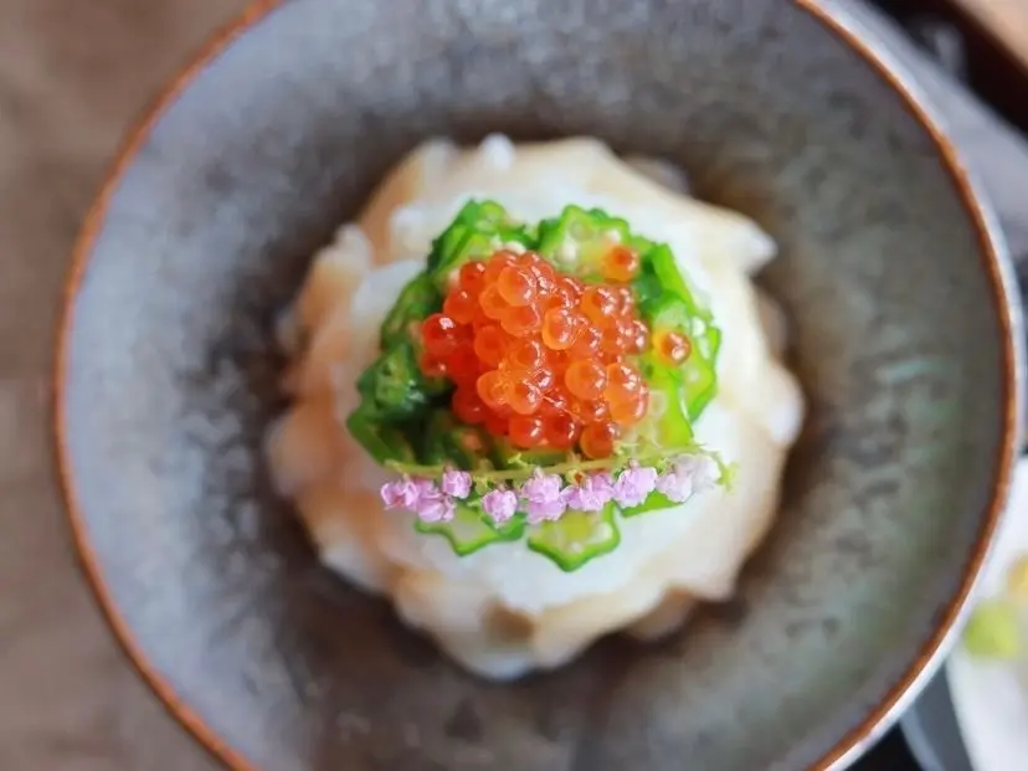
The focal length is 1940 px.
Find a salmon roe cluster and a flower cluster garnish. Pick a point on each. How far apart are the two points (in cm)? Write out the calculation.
Salmon roe cluster: at (544, 350), depth ~ 30.2 cm
Flower cluster garnish: at (550, 489), depth ~ 29.8 cm
Difference across the image ~ 2.1 cm
Depth difference = 30.2 - 29.8 = 0.4 cm
Total distance = sqrt(difference across the image**2 + depth difference**2) = sqrt(2.1**2 + 0.4**2) = 2.1 cm
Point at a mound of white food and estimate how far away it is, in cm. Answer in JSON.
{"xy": [518, 580], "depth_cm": 35.0}
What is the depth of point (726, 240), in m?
0.37
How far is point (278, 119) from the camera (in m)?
0.36
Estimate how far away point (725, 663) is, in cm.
36.1
